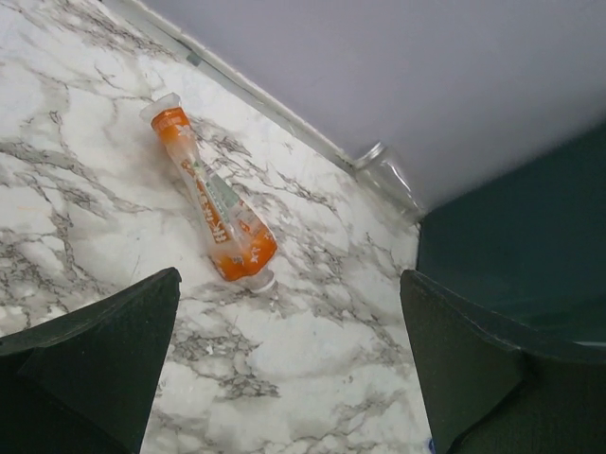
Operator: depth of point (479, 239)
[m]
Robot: I'd estimate 0.511 m.
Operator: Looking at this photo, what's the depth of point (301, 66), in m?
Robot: Maybe 0.472 m.
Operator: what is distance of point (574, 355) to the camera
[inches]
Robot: Roughly 2.5 in from the viewpoint.
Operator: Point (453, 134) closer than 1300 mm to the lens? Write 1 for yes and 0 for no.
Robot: 1
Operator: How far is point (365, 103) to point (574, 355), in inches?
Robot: My estimate is 18.8 in.
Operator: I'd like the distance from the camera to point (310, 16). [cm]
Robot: Estimated at 41.5 cm.
